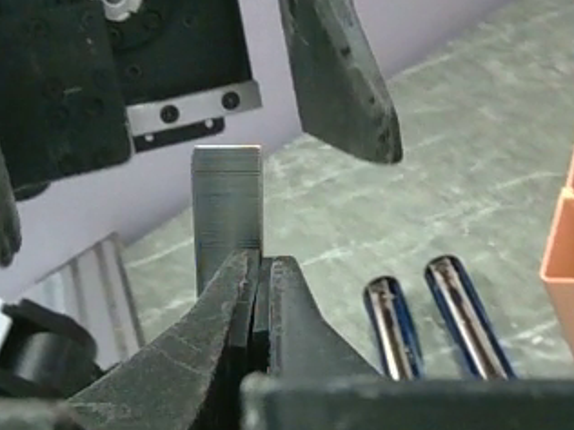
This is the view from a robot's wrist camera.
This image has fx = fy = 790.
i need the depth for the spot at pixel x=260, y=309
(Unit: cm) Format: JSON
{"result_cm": 11}

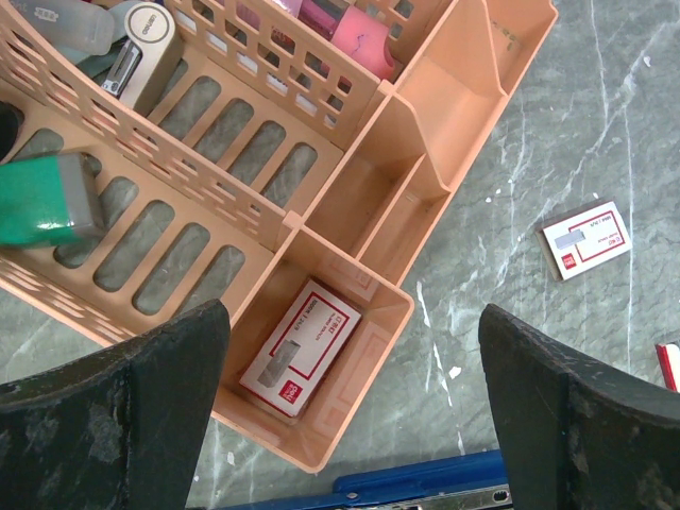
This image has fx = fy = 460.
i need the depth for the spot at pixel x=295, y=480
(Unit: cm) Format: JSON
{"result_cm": 26}

